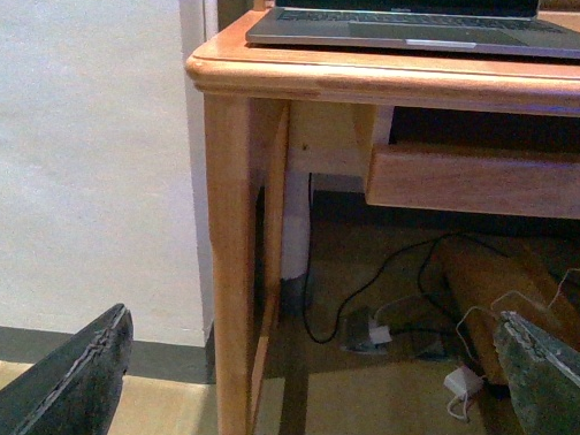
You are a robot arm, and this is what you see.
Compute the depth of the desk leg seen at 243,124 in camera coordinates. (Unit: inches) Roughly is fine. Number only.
14
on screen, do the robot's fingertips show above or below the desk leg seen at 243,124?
below
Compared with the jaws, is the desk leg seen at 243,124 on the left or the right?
left
